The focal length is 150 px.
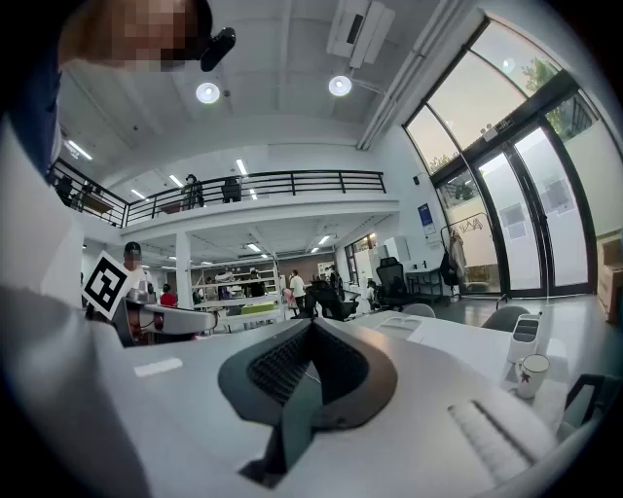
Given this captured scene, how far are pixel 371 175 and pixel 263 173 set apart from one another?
2872 millimetres

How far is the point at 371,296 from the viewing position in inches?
131.70

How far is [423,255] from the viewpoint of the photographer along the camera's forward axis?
283.7cm

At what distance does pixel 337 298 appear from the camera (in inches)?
79.74

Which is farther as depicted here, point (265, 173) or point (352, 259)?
point (352, 259)

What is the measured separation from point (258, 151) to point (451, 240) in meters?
5.00

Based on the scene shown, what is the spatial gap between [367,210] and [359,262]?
2806mm

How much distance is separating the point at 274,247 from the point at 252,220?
3.22 meters

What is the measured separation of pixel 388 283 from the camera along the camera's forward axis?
7.979 feet

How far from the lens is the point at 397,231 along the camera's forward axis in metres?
3.60

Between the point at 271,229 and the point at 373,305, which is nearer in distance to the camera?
the point at 373,305

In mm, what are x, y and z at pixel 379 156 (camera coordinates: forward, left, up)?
(3689, -1888, 2661)

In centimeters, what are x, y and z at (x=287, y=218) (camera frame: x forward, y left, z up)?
(295.8, 55.0, 59.2)

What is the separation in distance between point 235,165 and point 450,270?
5.84 metres

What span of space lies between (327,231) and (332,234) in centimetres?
25.4

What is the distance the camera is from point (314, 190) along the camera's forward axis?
330.1 centimetres

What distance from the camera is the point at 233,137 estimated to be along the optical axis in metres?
3.13

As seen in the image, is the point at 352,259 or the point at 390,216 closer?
the point at 390,216

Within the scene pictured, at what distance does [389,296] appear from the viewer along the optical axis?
237.2 cm

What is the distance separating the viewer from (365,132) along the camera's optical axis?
336.5 centimetres

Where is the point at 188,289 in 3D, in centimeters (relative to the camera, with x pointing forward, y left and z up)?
(239.8, 257.3, -86.5)
